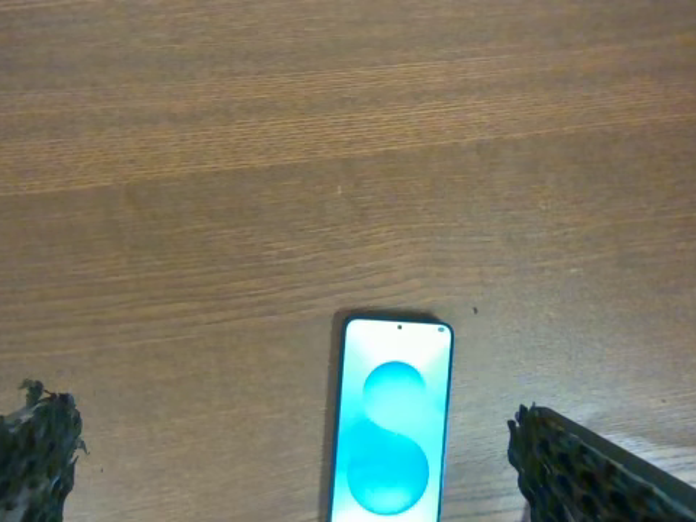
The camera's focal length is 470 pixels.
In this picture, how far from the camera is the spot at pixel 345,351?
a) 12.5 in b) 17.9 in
a) 12.5 in
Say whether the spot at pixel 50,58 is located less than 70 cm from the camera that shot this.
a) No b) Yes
b) Yes
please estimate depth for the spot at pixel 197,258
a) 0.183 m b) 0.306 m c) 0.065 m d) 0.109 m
b) 0.306 m
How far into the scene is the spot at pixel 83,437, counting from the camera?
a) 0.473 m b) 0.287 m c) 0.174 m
b) 0.287 m
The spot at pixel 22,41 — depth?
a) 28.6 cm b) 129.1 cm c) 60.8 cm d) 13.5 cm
a) 28.6 cm
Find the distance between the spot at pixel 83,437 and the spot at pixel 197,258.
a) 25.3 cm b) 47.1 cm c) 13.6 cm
c) 13.6 cm
